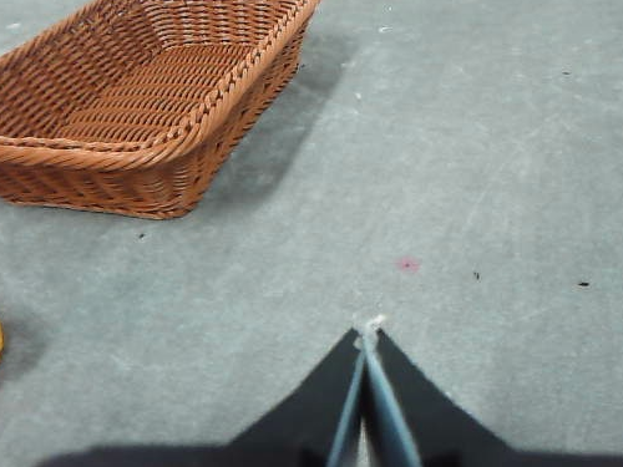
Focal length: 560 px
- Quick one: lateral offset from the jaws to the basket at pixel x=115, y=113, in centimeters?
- Left: 19.1 cm
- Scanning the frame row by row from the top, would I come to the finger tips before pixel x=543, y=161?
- No
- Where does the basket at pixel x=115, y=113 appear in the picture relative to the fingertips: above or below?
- Above
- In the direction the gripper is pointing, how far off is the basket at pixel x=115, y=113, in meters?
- About 0.309 m
